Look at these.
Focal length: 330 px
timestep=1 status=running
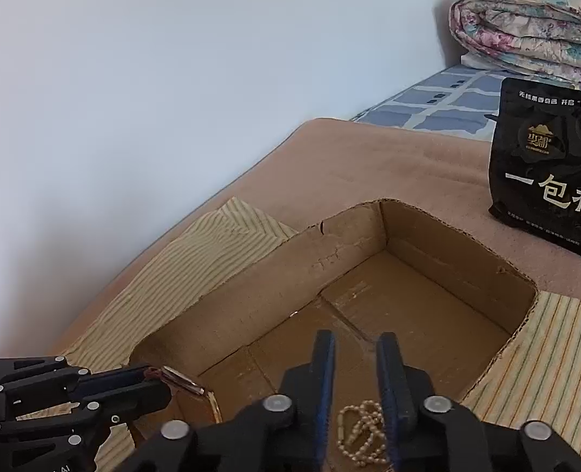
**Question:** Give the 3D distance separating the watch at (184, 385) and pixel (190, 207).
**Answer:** ~38.6 centimetres.

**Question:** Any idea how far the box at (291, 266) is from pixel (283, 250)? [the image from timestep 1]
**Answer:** ~1.7 centimetres.

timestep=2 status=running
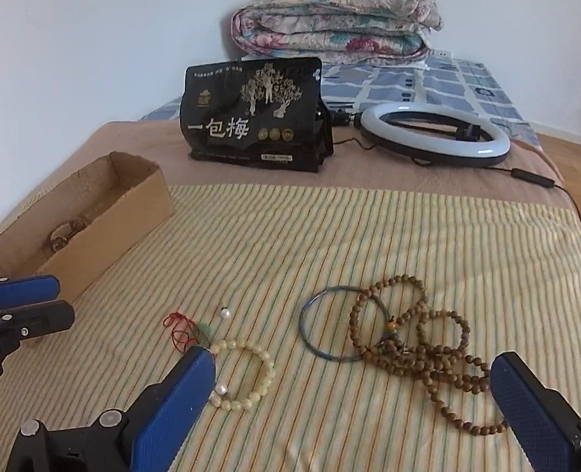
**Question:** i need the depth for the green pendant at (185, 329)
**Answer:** ~26.5 centimetres.

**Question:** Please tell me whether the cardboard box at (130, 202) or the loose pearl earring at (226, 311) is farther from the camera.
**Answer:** The cardboard box.

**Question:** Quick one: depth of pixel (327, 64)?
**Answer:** ~108.0 centimetres.

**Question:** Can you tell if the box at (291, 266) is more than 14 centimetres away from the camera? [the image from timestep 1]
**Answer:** Yes.

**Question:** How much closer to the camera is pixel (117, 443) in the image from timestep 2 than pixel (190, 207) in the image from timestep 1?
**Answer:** 46.3 centimetres.

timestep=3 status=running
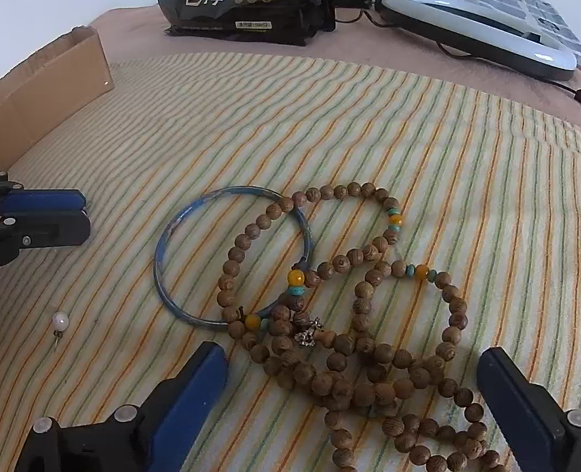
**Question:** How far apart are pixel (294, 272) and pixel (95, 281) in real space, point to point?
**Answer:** ~10.1 centimetres.

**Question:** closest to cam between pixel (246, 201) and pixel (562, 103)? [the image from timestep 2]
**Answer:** Pixel (246, 201).

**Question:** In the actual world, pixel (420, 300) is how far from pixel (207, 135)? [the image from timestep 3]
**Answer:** ~15.1 centimetres.

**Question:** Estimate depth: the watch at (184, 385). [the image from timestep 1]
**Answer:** ~17.3 centimetres.

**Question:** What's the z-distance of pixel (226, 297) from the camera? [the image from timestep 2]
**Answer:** ~28.5 centimetres.

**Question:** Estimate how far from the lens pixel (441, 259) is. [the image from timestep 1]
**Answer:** ~24.7 centimetres.

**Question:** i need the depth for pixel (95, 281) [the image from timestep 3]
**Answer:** ~14.1 centimetres.

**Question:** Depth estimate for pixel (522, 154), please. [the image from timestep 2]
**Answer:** ~44.6 centimetres.

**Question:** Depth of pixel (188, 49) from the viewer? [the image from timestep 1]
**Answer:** ~43.1 centimetres.

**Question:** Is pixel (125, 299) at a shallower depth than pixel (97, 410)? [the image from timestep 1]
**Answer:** No.

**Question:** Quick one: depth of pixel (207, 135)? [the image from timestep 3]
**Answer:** ~19.2 centimetres.

